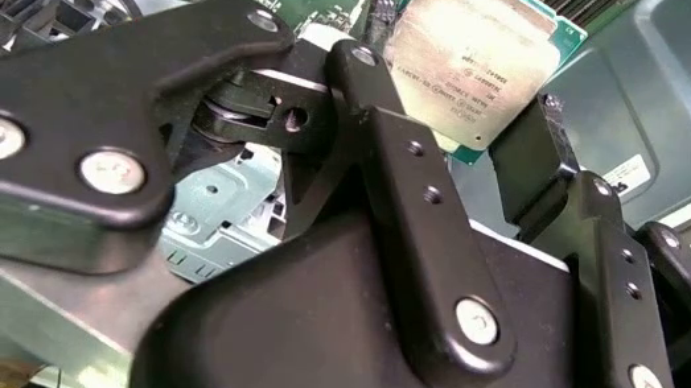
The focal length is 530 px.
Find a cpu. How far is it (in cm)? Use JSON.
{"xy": [474, 50], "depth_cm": 14.5}
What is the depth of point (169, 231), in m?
0.302
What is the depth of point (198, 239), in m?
0.306
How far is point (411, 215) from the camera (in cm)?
7.7
